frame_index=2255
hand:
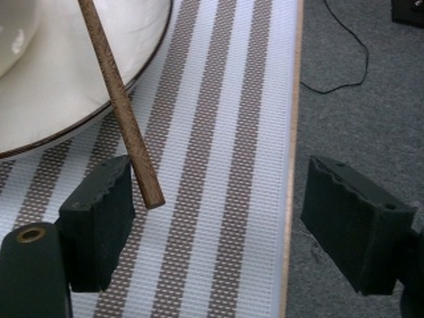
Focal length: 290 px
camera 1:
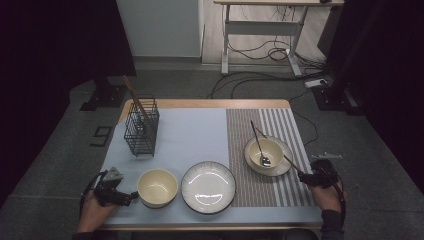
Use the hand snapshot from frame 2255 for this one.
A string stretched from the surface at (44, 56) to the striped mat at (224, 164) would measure 0.11 m.
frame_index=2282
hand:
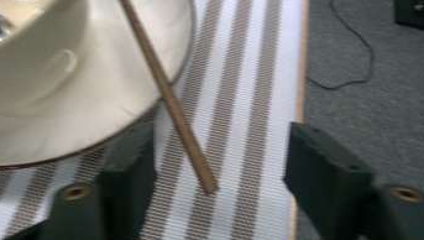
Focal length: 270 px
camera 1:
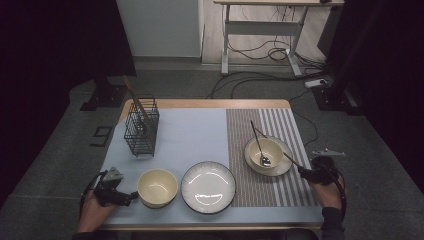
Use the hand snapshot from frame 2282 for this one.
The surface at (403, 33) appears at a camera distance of 1.11 m.
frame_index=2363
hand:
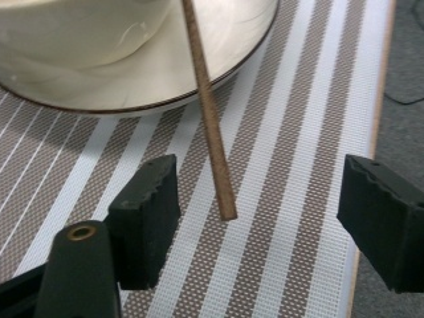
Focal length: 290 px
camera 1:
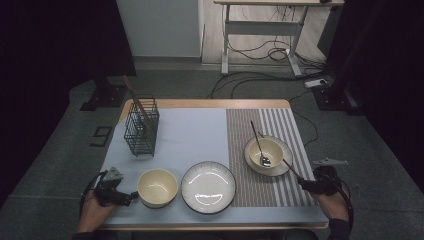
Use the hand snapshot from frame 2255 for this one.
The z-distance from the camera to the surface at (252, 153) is 0.15 m.
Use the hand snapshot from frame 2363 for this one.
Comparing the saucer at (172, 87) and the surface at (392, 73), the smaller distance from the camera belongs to the saucer at (172, 87).
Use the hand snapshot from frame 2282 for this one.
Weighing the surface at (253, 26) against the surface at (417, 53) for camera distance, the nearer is the surface at (253, 26).
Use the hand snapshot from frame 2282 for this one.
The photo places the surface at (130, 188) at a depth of 0.07 m.
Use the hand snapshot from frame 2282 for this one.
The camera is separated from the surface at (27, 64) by 0.11 m.
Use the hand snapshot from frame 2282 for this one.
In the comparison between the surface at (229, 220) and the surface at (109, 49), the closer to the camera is the surface at (229, 220).
